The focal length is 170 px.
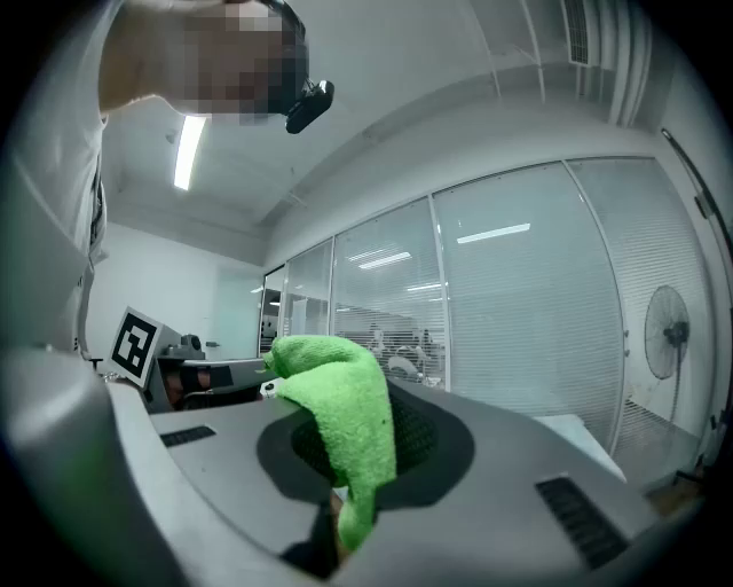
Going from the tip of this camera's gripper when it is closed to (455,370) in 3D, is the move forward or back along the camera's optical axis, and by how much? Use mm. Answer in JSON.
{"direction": "forward", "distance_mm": 847}

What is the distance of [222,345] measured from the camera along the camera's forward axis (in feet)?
7.52

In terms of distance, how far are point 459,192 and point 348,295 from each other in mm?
1254

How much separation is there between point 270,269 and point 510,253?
3280mm

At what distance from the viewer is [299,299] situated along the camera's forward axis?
207.2 cm

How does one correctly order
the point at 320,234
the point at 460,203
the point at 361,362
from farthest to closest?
the point at 320,234
the point at 460,203
the point at 361,362

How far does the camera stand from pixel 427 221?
48.43 inches

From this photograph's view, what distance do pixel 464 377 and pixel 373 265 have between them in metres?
1.08

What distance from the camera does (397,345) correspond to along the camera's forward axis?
1.22m

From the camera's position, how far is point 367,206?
64.34 inches

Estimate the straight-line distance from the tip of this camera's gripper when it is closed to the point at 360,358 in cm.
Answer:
3.0

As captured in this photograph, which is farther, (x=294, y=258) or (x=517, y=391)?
(x=294, y=258)

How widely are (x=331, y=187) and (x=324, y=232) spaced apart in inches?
28.15

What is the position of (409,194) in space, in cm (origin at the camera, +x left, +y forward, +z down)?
(-34.3, 135.7, -86.0)

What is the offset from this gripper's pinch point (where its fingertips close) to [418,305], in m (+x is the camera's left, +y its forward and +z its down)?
(-0.347, 1.071, 0.028)

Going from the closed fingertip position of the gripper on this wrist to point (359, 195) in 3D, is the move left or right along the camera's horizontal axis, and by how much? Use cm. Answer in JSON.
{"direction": "left", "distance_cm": 10.9}

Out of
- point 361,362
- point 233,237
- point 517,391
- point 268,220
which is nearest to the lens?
point 361,362

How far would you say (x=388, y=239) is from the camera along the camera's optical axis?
1.42 meters

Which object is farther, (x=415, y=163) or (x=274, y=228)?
(x=274, y=228)

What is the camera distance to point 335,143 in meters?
1.70

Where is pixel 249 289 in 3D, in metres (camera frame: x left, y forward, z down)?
(2.216, 2.812, -0.082)

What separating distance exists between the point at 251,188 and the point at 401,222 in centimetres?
261.6

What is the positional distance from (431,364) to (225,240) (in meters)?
3.64

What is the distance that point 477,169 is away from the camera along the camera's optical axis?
1.02m

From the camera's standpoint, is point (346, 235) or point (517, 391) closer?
point (517, 391)

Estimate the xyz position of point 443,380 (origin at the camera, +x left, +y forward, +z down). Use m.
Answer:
(-0.467, 0.980, 0.543)

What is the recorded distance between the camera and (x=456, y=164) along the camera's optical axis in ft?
3.69
